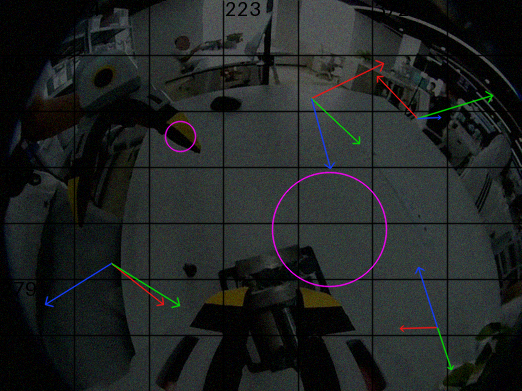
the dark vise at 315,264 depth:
17.1 centimeters
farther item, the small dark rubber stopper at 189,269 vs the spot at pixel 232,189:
The spot at pixel 232,189
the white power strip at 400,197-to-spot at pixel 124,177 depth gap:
86.1 centimeters
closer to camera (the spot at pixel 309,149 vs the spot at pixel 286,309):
The spot at pixel 286,309
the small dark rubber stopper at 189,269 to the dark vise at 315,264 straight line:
16.3 centimeters
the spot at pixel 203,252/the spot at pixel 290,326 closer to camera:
The spot at pixel 290,326
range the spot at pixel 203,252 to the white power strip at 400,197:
41.5 centimeters
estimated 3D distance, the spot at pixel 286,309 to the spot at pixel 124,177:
174.7 centimeters
